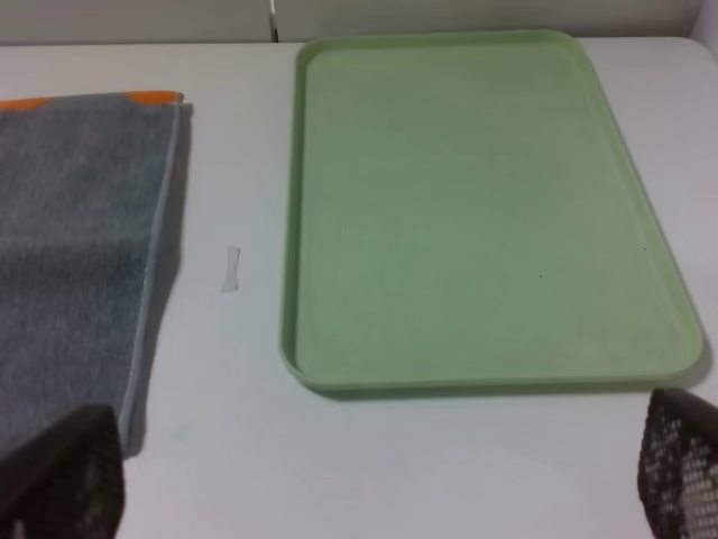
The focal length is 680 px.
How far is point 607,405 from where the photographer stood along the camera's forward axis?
0.414 meters

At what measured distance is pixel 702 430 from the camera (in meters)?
0.095

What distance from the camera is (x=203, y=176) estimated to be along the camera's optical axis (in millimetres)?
532

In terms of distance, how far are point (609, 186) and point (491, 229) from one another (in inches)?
4.14

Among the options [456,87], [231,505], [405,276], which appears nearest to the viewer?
[231,505]

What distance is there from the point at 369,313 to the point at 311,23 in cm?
32.1

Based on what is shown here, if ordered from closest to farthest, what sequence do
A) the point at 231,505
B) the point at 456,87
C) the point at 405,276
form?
the point at 231,505 → the point at 405,276 → the point at 456,87

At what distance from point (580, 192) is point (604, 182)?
2.3 cm

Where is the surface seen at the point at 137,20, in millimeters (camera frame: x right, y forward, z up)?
(-203, 623, 226)

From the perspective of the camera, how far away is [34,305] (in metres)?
0.448

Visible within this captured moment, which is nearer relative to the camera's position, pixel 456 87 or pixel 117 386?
pixel 117 386

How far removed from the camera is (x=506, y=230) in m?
0.500

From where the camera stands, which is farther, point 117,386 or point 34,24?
point 34,24

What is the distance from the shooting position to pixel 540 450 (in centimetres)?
39.5

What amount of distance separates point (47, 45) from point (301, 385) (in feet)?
1.424

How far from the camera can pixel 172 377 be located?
422 millimetres

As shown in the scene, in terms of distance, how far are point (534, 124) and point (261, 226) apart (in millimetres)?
247

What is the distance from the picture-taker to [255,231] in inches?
19.58

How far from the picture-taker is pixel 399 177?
533 millimetres

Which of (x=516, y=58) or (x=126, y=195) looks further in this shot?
(x=516, y=58)

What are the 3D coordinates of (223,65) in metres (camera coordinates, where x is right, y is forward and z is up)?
(-0.125, 0.622, 0.186)

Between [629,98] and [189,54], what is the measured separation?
15.59 inches

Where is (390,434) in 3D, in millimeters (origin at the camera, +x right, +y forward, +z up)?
(17, 400, -95)
